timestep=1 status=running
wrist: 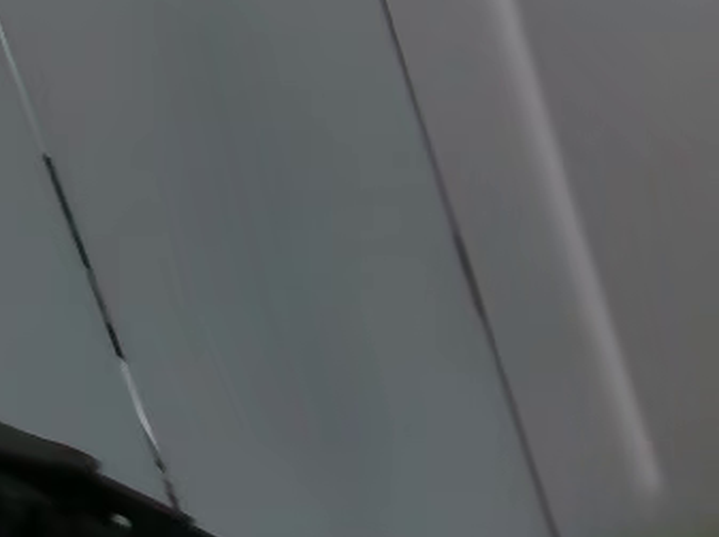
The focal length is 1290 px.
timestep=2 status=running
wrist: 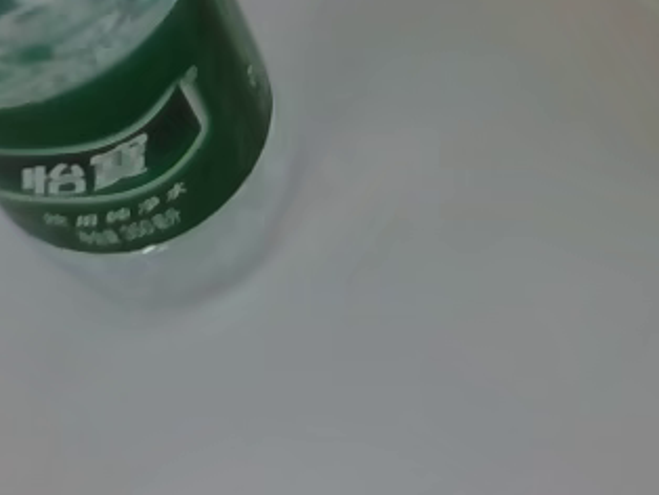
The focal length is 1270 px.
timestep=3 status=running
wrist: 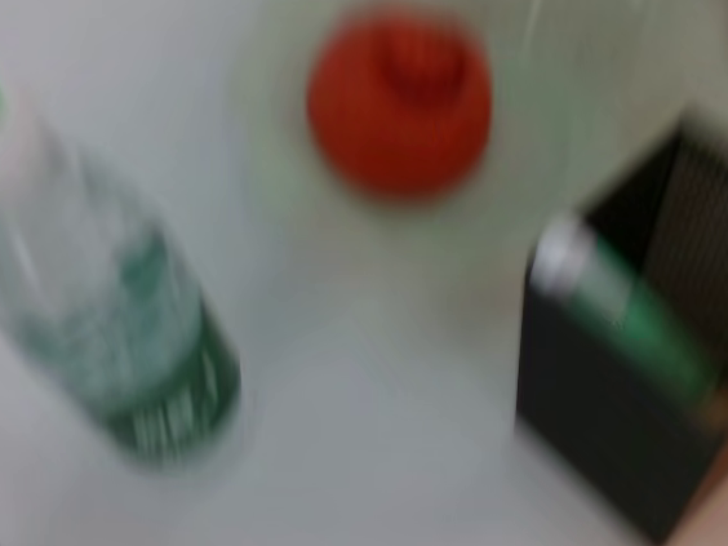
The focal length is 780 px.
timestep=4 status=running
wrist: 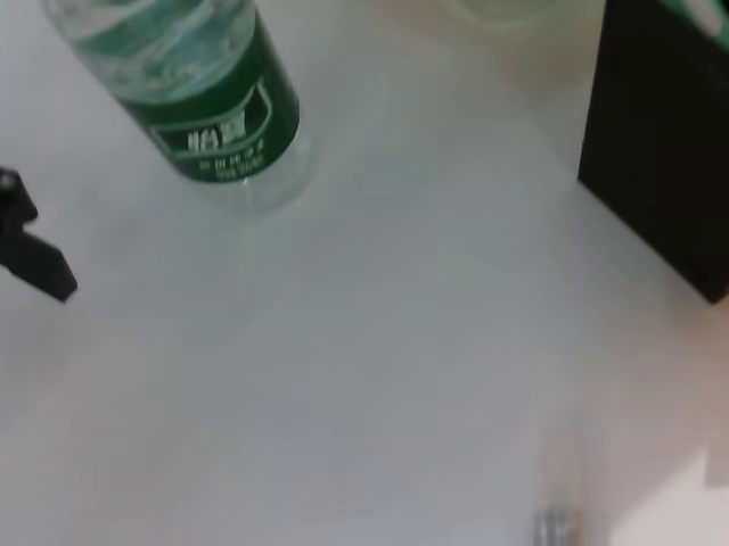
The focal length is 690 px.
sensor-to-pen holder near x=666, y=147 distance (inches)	8
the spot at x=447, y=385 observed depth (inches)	10
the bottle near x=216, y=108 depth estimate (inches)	9
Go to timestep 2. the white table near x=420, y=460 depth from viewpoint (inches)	9
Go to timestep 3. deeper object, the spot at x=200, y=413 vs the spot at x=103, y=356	spot at x=200, y=413
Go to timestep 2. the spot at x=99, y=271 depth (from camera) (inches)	9
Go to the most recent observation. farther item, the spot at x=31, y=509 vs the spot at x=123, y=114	spot at x=123, y=114
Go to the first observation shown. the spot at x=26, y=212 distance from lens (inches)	38
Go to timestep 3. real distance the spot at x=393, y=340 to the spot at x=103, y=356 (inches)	6
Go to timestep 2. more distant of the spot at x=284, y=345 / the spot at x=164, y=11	spot at x=284, y=345
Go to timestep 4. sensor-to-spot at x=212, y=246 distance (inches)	11
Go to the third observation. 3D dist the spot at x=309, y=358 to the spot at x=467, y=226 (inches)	4
